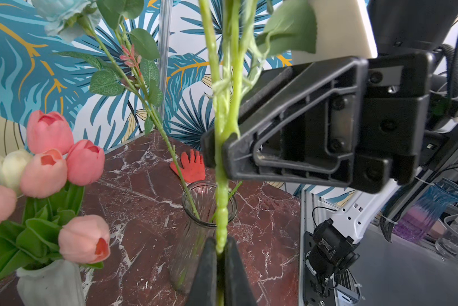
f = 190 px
If the centre marker had to be moved to sit on the pink tulip seen at column 85, row 235, should the marker go right or left?

left

If the centre marker had to be moved to sit on the pink tulip seen at column 85, row 235, should the marker go left or right?

left

To swap the places of the red glove seen at column 193, row 169 and the white ribbed vase seen at column 51, row 285, which way in the image must the white ribbed vase seen at column 51, row 285 move, right or left?

right

Reading the picture downward from its upper edge, which comes last, the pink tulip seen at column 85, row 235 or the white ribbed vase seen at column 51, row 285?

the white ribbed vase

Plotting raw top-origin pixel (x, y) centers on a standard y-up chart, which point sits nearer the chart's bottom, the white ribbed vase seen at column 51, row 285 or the red glove seen at column 193, row 169?

the red glove

After rotating the photo 90 degrees clockwise, is the red glove seen at column 193, row 169 lower or higher than the white ribbed vase seen at column 51, row 285?

lower

